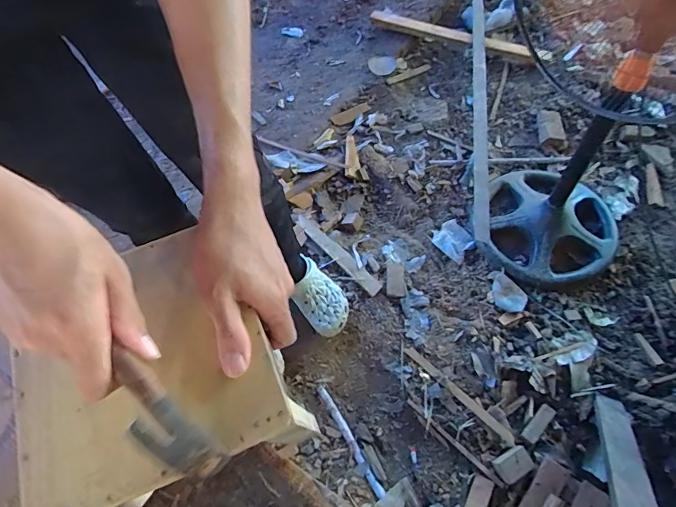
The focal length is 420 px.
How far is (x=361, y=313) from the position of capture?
1.112 meters

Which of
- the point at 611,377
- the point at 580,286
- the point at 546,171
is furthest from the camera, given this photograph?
the point at 546,171

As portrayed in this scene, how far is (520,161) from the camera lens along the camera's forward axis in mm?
1328

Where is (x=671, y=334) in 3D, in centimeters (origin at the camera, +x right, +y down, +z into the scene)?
(80.8, 19.7, 101.7)

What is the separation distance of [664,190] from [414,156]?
0.742 m

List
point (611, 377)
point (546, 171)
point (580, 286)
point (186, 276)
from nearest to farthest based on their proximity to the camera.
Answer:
point (186, 276) < point (611, 377) < point (580, 286) < point (546, 171)

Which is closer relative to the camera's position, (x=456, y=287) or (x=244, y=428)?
(x=244, y=428)

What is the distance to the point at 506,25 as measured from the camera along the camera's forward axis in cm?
169.1

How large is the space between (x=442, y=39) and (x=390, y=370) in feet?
4.137

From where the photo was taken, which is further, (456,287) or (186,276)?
(456,287)

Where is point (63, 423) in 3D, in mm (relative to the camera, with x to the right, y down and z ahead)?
(-201, 124, 308)

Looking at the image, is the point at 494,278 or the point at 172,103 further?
the point at 494,278

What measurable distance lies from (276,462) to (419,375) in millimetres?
744

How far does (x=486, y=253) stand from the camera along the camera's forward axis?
3.822ft

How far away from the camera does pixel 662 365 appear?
3.225 feet

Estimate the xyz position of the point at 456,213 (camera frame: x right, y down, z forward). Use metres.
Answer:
(0.357, -0.119, 1.261)

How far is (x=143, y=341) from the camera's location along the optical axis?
0.924ft

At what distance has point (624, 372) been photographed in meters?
0.997

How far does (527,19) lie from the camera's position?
174.5cm

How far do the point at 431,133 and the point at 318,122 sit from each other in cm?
38.4

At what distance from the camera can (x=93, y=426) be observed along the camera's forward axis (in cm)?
30.2

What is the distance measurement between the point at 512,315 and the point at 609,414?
286 millimetres

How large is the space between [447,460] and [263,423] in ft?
2.519
